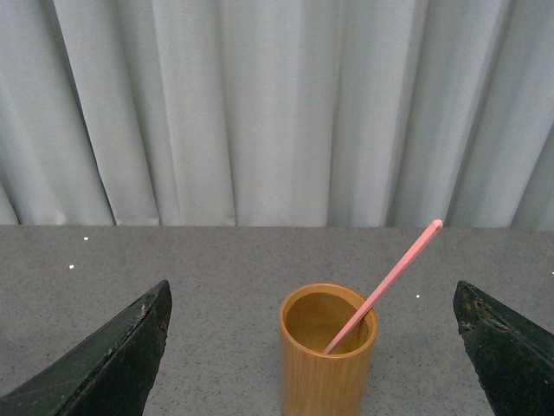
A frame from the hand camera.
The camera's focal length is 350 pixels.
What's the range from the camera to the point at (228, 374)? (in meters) I'd say 0.380 m.
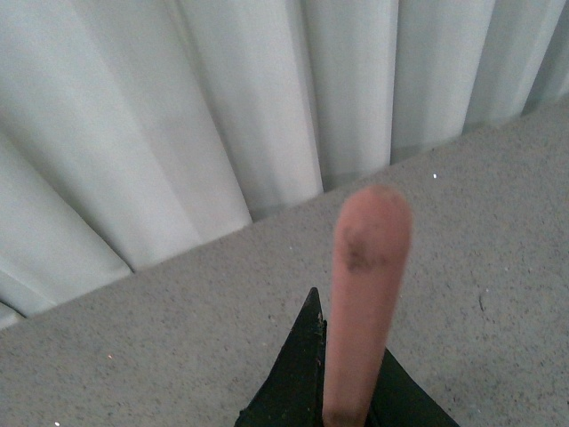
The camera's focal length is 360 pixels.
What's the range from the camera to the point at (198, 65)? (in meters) I'd say 0.339 m.
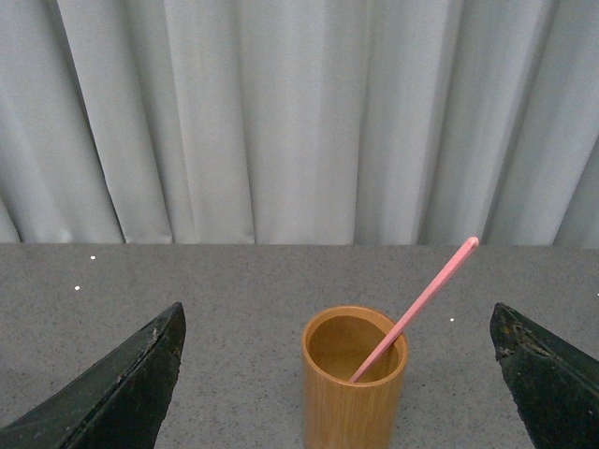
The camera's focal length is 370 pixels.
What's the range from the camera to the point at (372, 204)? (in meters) I'd say 0.641 m.
